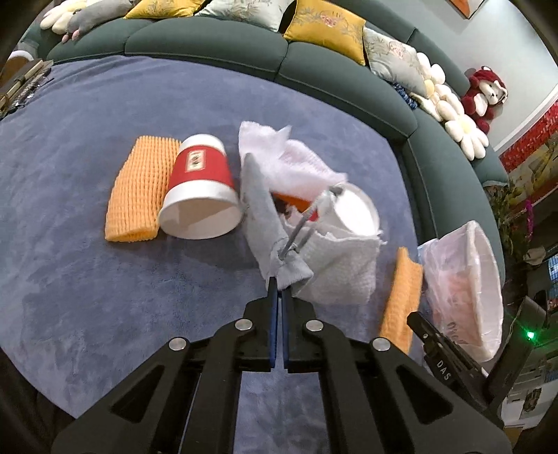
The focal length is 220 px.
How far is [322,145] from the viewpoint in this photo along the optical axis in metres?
0.328

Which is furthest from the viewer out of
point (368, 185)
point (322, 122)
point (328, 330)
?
point (322, 122)

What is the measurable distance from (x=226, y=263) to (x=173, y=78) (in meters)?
0.349

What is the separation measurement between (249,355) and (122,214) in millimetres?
169

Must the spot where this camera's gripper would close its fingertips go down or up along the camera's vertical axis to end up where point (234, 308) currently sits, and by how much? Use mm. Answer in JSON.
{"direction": "down", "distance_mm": 39}

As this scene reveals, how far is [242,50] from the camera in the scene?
1.993 ft

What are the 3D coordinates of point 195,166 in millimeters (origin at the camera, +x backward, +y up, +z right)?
(-163, 50, -70)

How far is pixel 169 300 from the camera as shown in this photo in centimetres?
16.4

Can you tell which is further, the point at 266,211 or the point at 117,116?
the point at 117,116

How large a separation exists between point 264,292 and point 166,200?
12.1 cm

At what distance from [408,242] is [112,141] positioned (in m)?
0.461

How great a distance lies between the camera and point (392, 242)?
0.951ft

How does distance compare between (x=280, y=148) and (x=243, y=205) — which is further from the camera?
(x=280, y=148)

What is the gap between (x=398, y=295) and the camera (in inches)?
9.01

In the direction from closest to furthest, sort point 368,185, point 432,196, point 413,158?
1. point 368,185
2. point 432,196
3. point 413,158

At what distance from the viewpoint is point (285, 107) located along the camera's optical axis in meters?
0.343

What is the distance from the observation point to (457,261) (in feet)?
0.776

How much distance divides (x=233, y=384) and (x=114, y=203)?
19.4 cm

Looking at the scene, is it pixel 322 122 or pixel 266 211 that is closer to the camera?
pixel 266 211

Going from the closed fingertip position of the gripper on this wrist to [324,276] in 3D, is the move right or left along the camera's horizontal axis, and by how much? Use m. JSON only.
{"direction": "right", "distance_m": 0.033}

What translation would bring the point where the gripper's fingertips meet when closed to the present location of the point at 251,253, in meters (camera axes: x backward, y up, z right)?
(-0.080, 0.008, -0.028)

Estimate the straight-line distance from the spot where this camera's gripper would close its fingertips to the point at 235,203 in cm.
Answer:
7.4

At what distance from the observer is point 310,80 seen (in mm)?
696

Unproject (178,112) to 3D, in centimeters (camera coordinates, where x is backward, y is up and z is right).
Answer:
(-25.7, 16.7, -14.8)

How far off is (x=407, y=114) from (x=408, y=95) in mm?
258

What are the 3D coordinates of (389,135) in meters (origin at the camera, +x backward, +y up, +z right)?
(-0.874, 0.439, 0.528)

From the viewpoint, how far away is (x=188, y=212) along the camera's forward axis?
161 millimetres
